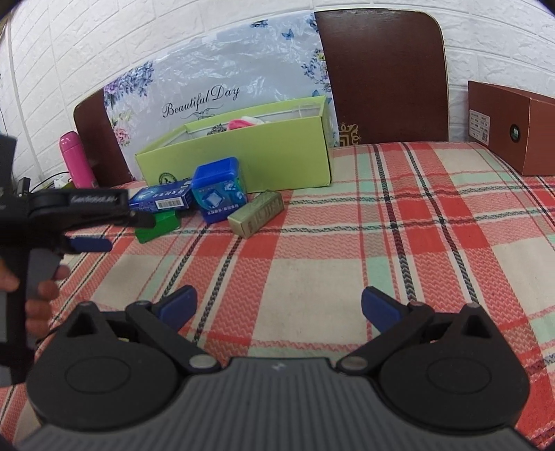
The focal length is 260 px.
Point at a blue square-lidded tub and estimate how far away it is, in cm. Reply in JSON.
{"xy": [218, 188], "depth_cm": 27.3}
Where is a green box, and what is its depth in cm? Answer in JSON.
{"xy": [286, 152], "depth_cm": 29.1}
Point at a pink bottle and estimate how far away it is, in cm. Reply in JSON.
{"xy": [82, 174], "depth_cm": 51.1}
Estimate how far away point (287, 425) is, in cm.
3.7
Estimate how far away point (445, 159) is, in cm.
30.3
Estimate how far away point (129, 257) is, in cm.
27.7
